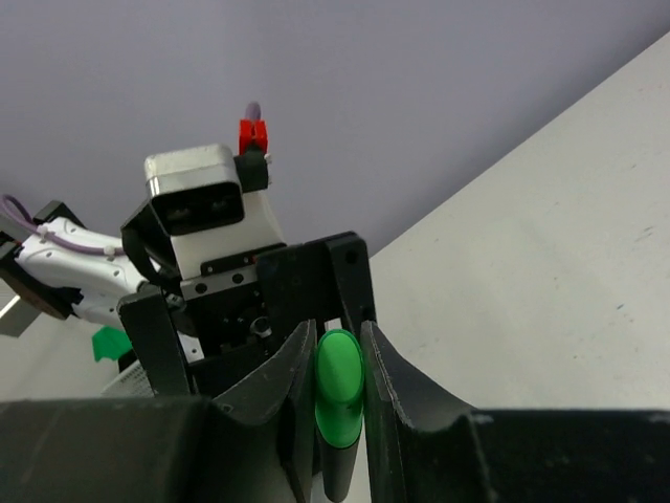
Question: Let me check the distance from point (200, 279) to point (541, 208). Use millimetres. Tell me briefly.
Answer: Approximately 474mm.

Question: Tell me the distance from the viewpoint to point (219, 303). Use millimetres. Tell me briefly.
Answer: It's about 221mm away.

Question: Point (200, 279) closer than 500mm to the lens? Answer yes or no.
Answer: yes

